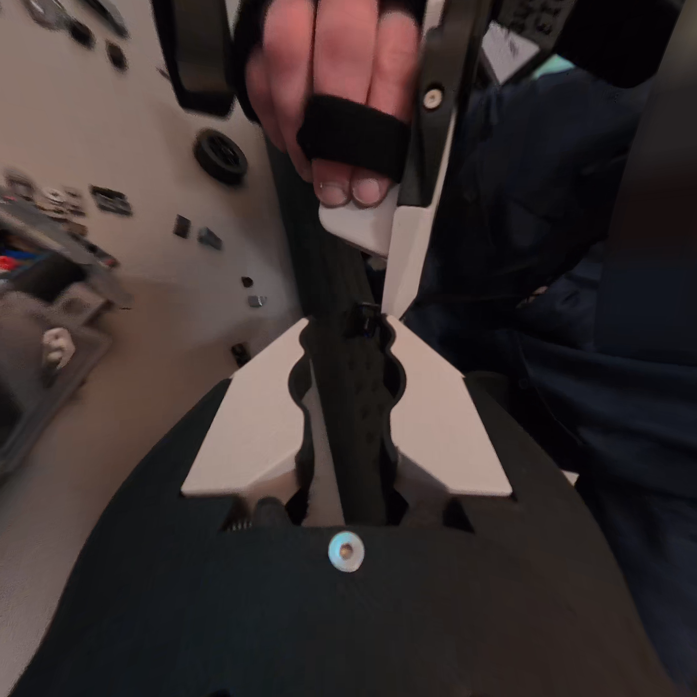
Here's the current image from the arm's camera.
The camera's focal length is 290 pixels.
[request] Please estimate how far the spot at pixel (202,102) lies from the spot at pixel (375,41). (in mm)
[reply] 87
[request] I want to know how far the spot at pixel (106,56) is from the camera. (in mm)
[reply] 218
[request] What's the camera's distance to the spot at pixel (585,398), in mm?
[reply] 259
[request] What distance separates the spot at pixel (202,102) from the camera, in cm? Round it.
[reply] 14
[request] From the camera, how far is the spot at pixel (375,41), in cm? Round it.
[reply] 11
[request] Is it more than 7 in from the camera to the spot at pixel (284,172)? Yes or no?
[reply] Yes.
